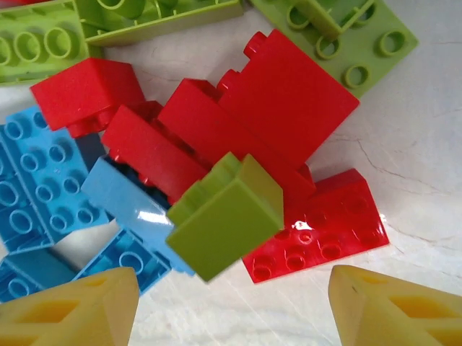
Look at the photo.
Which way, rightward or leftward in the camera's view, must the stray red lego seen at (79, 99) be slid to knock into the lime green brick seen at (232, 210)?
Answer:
Rightward
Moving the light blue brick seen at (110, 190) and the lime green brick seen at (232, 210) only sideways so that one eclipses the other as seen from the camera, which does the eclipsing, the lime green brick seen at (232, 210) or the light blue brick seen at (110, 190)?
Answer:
The lime green brick
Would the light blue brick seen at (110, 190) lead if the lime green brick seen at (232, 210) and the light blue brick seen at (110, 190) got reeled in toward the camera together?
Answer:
No
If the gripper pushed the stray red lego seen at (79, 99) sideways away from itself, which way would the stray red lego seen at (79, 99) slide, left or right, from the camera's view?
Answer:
Left
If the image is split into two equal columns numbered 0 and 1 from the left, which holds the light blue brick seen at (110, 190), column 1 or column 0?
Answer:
Column 0
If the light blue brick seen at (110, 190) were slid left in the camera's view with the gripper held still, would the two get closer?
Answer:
No
